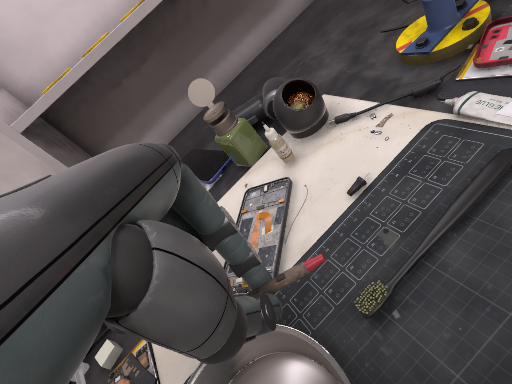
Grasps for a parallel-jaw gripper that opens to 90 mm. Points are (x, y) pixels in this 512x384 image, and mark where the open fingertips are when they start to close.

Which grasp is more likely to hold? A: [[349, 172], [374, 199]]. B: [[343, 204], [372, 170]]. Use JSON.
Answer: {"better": "A", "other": "slips"}

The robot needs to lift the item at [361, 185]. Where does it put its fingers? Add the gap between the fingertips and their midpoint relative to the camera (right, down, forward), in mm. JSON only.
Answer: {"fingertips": [[345, 176], [372, 199]], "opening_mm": 48, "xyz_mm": [105, -5, 312]}

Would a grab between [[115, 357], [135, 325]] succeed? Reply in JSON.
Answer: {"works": false, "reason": "finger_hits_object"}

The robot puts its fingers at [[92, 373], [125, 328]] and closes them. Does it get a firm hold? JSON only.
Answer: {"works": true}

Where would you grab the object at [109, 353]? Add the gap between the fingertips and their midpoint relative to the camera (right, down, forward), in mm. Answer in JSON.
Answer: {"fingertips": [[101, 372], [122, 339]], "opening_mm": 41, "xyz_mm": [-182, 207, 382]}

